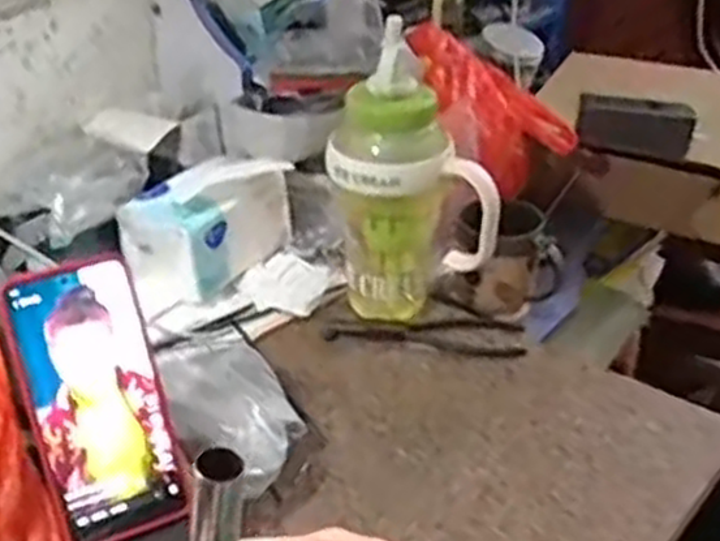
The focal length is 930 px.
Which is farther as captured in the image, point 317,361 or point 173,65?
point 173,65

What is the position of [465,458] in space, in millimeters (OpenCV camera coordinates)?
(79, 142, 702)

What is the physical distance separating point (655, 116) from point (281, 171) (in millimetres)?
477

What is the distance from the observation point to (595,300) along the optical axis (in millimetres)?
1187

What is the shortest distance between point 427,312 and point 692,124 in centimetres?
44.3

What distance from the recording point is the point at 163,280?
826 mm

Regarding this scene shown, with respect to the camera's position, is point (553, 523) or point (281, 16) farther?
point (281, 16)

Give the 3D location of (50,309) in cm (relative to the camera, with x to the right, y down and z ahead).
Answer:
(-18.0, 2.3, 52.8)

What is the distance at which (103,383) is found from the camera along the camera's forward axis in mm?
541

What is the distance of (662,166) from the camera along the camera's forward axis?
3.538 ft

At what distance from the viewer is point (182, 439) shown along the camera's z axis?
2.063 ft

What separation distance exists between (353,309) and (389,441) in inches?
6.82

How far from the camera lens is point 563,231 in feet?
4.034

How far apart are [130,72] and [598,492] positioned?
0.661 m

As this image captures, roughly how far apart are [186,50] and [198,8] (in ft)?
0.159

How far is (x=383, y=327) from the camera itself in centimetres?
83.9

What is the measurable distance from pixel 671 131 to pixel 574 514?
1.947ft

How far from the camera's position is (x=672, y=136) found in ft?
3.593

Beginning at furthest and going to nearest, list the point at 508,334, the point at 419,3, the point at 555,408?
the point at 419,3 > the point at 508,334 > the point at 555,408

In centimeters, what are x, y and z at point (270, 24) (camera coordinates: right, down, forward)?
(-9.8, -26.8, 100.5)

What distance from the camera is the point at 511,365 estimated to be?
0.803 meters

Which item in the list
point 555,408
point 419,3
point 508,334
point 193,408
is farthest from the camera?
point 419,3

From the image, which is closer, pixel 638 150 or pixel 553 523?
pixel 553 523
